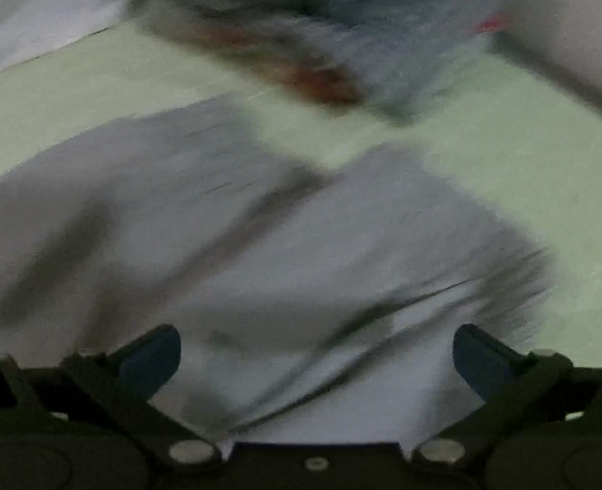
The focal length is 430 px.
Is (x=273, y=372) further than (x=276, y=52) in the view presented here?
No

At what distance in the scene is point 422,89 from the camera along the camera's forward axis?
29.6 centimetres

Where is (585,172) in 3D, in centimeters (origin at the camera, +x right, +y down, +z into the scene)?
(22.5, -5.5, 28.4)

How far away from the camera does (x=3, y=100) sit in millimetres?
338

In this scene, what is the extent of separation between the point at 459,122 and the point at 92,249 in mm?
279

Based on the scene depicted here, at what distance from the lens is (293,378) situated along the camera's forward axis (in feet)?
0.624

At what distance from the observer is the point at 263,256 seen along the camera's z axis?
227 millimetres

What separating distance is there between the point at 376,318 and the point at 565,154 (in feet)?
0.738

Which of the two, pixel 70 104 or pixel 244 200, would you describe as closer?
pixel 244 200

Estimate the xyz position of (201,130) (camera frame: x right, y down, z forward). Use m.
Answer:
(-0.073, -0.083, 0.301)

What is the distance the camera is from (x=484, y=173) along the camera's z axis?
0.915ft

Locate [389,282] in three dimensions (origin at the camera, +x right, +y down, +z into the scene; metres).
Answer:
(0.046, 0.020, 0.222)

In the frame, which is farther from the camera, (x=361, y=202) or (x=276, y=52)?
(x=276, y=52)

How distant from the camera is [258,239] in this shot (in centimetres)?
23.4

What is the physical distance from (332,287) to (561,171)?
21.0cm

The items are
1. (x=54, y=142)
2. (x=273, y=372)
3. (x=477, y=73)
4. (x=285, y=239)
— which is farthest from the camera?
(x=477, y=73)

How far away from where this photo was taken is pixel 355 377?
0.627 feet

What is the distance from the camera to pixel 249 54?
347mm

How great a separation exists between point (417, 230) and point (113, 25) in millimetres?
422

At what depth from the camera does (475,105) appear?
1.081 ft

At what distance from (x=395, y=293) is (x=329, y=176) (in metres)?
0.093

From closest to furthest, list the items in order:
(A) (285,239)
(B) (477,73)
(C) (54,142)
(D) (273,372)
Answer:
1. (D) (273,372)
2. (A) (285,239)
3. (C) (54,142)
4. (B) (477,73)

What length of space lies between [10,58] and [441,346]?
0.513 metres
